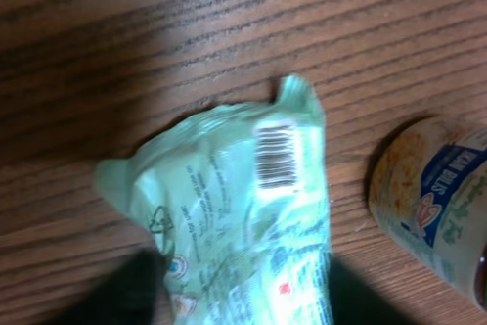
### Which way should the gripper move sideways to get away from the green-lidded jar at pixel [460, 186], left or right?
Left.

### To end up at the green-lidded jar, should the teal packet be nudged left or right?
Right.

